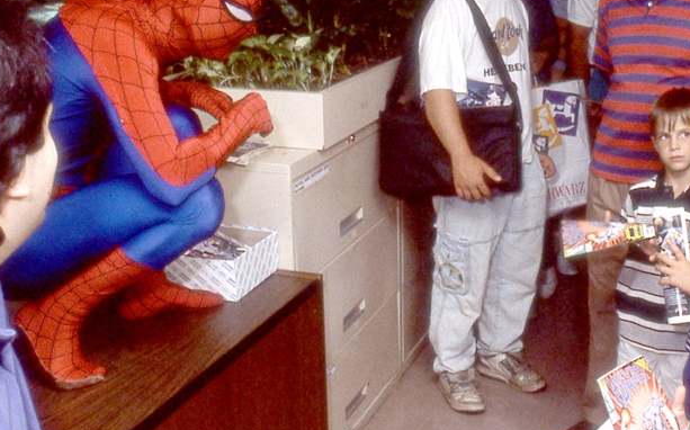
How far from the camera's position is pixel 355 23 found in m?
3.01

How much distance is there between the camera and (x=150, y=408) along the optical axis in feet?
5.77

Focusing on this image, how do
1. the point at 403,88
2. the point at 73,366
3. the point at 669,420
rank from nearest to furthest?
1. the point at 669,420
2. the point at 73,366
3. the point at 403,88

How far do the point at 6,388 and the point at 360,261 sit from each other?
1975mm

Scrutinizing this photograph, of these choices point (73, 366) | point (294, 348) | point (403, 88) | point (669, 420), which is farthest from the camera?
point (403, 88)

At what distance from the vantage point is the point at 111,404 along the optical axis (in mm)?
1762

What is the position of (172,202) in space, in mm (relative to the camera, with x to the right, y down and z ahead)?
(-338, -24, 1843)

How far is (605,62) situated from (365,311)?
1097 millimetres

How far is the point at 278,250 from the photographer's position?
97.7 inches

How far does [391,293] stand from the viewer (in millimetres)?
3228

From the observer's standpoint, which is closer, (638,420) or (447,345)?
(638,420)

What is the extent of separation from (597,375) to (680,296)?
948 millimetres

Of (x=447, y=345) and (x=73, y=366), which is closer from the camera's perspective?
(x=73, y=366)

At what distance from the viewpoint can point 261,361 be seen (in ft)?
7.11

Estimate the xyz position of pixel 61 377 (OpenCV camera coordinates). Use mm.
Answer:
(-556, 321, 1829)

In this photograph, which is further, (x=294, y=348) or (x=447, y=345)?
(x=447, y=345)

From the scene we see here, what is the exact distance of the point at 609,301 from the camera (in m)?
2.82

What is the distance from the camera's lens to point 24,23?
1.05 meters

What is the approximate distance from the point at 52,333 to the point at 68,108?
1.46 ft

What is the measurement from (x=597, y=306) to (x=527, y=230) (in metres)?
0.38

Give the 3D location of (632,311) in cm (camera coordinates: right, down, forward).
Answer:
(78, 26, 244)

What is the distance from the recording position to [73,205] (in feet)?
6.00

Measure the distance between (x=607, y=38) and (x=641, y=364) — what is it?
1.44m
